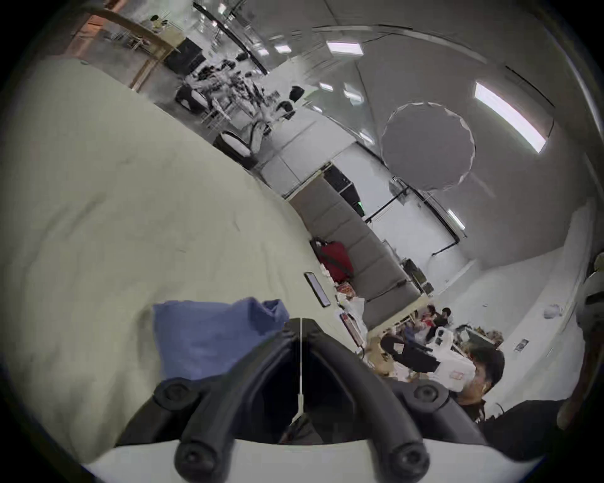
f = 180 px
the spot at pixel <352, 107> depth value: 674.6 centimetres.
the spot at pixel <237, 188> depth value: 72.6 centimetres.
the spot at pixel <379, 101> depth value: 528.3 centimetres.
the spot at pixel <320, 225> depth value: 122.2 centimetres.
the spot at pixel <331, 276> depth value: 92.3 centimetres.
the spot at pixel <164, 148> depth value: 40.1 centimetres.
